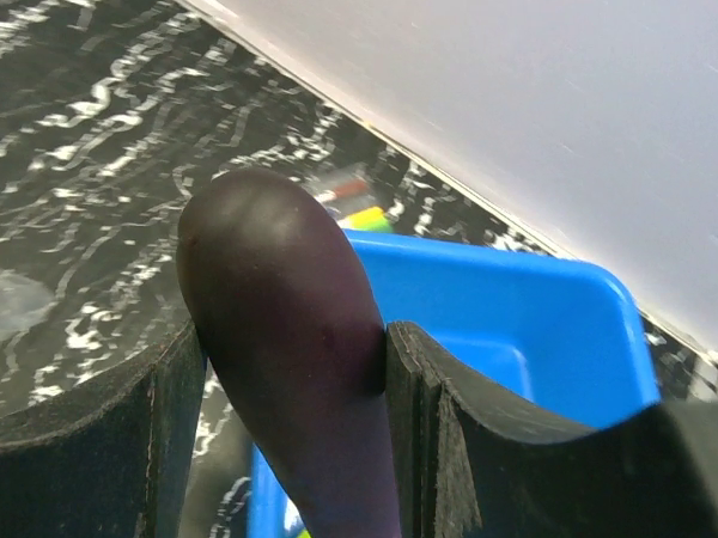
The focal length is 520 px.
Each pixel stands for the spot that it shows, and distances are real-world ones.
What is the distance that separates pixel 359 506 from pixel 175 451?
0.075 m

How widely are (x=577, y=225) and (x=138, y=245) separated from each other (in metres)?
0.469

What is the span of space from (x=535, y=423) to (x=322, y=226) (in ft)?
0.233

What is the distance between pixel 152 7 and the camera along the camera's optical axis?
61.1 cm

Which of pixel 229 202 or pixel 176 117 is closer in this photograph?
pixel 229 202

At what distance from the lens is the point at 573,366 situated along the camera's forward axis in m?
0.476

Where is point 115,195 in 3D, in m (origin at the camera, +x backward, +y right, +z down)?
(-0.491, -0.238, -0.072)

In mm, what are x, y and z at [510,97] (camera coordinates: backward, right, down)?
(-528, 150, -172)

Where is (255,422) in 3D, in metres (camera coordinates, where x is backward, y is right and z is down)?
(-0.143, -0.029, 0.043)

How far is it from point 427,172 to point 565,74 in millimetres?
181

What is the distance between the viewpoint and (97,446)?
71 millimetres

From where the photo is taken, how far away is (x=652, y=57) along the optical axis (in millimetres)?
439

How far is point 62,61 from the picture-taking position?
1.775 ft

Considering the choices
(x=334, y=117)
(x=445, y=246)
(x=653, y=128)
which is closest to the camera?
(x=445, y=246)

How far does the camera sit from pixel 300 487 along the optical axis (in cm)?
15.6

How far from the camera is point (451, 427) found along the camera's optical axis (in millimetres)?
82

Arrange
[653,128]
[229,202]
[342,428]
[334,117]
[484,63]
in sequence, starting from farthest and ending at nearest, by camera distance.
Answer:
[334,117]
[484,63]
[653,128]
[342,428]
[229,202]

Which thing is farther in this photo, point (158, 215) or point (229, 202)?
point (158, 215)

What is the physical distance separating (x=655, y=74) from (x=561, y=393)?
0.286 metres

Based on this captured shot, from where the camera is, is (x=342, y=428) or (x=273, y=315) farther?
(x=342, y=428)

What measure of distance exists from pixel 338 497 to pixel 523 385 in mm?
401

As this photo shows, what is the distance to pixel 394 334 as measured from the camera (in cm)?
13.2

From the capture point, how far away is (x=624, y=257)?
59.5 centimetres
